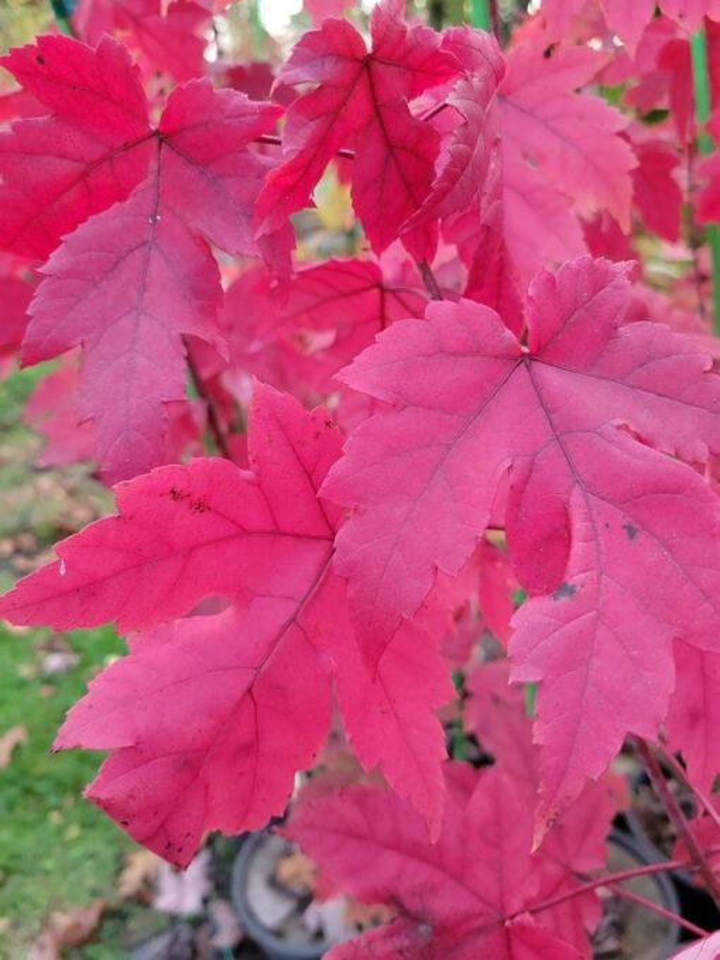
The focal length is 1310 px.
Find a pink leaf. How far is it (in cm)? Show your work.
Pixel: (151, 266)
Edge pixels: (105, 473), (202, 84)
Size in pixels = √((202 - 105)² + (473 - 84)²) = 401 px
Physical size ≈ 9.1 cm
Distance from the camera = focal length · physical size / size in pixels = 1310 · 9.1 / 401 = 29.7 cm
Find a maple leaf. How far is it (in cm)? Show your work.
Pixel: (208, 722)
Edge pixels: (106, 812), (321, 603)
Size in pixels = √((321 - 106)² + (812 - 603)²) = 300 px
Physical size ≈ 6.5 cm
Distance from the camera = focal length · physical size / size in pixels = 1310 · 6.5 / 300 = 28.4 cm
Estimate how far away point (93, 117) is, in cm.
30.3
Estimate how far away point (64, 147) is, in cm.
30.3
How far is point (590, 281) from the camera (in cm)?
28.8
